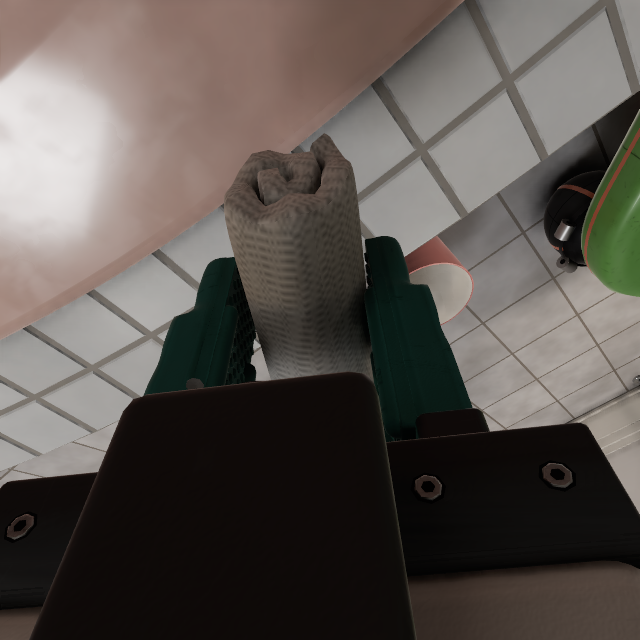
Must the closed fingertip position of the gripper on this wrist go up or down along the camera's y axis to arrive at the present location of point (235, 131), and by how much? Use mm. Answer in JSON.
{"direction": "up", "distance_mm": 70}

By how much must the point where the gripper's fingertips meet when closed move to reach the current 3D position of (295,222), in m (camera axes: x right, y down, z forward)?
(-0.001, -0.008, -0.059)

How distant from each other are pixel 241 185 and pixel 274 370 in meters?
0.051

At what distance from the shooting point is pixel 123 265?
0.247 metres

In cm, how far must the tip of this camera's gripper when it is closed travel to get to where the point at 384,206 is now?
13.6

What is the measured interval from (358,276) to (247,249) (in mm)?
33

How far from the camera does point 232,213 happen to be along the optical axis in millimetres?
105

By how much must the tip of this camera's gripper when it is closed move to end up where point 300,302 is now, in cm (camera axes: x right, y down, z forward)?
(0.0, 0.8, -4.8)

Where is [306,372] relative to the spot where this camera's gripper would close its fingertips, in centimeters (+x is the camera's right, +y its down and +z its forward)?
(0.1, 2.6, -3.2)

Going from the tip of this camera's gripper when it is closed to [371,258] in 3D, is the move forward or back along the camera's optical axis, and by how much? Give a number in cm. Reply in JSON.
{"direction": "back", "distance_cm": 2.0}

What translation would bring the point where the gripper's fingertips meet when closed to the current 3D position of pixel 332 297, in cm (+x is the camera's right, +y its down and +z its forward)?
(0.7, 0.7, -4.2)

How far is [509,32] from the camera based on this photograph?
22.0cm

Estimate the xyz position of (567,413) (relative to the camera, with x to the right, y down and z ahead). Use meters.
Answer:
(0.901, 0.341, 1.717)

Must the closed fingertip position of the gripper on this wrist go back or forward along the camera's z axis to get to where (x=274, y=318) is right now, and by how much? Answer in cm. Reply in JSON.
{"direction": "back", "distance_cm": 4.0}

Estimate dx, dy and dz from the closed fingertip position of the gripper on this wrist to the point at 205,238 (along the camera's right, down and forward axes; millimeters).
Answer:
(-61, -34, 110)

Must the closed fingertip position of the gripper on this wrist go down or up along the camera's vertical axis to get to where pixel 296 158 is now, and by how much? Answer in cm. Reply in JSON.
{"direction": "up", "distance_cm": 2.9}

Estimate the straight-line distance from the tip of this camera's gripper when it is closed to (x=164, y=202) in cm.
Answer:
10.5

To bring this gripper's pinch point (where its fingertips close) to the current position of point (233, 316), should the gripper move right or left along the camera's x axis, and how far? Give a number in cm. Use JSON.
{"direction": "left", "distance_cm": 1.9}

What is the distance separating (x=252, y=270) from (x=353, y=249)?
26 mm

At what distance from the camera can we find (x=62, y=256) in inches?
9.21
